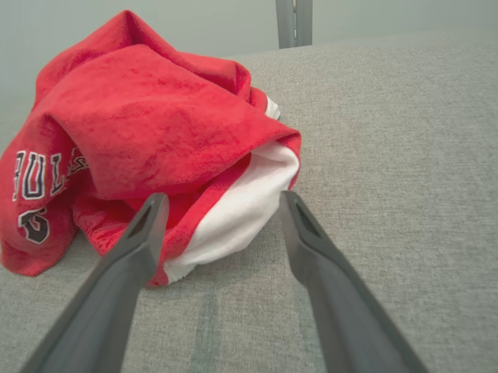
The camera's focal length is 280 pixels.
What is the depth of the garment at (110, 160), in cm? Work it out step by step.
Real size ~ 12.6 cm
Endpoints: (26, 120), (258, 231)
Size in pixels = sqrt((258 - 26)**2 + (231 - 120)**2) = 257 px
Distance from the camera = focal length * real size / size in pixels = 280 * 12.6 / 257 = 13.7 cm
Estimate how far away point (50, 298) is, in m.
0.168
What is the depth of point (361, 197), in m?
0.163
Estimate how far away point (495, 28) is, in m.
0.283
